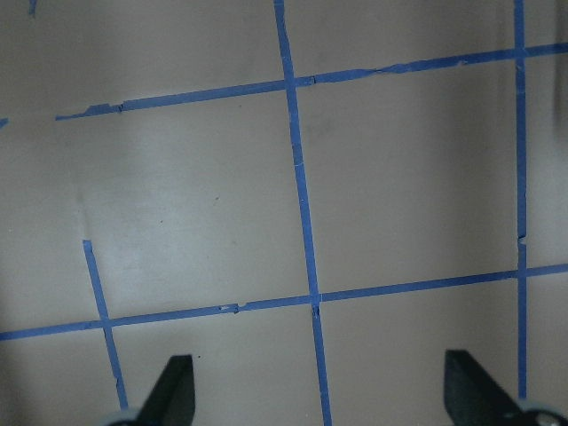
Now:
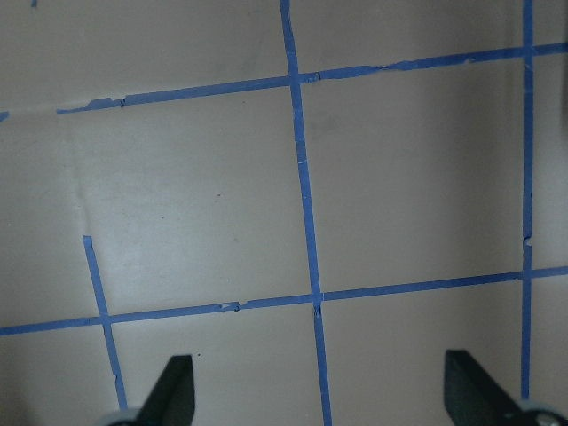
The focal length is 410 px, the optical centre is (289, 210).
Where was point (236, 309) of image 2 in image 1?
[235, 311]
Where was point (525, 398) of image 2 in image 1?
[523, 397]
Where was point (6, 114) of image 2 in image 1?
[6, 120]
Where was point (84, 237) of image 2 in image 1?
[84, 241]
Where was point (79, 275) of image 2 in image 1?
[79, 279]
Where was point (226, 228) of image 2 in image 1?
[224, 231]
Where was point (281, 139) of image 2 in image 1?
[278, 143]
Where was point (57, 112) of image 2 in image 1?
[55, 118]
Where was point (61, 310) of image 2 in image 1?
[62, 314]
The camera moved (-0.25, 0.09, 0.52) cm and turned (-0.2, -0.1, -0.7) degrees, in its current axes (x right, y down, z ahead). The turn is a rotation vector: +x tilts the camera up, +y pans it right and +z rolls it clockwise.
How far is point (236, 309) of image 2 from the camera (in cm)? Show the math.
In image 1: (235, 311)
Lens distortion: small
Without the rotation = (235, 311) rotated by (0.2, 0.1, 0.7) degrees = (235, 309)
Parallax in x = 235 - 236 = -1 px, too small to triangulate
Depth by eye ~ 47.2 cm
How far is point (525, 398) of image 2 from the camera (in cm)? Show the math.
In image 1: (523, 397)
Lens distortion: small
Without the rotation = (523, 397) rotated by (0.2, 0.1, 0.7) degrees = (521, 398)
Parallax in x = 521 - 525 = -4 px, too small to triangulate
Depth by eye ~ 49.5 cm
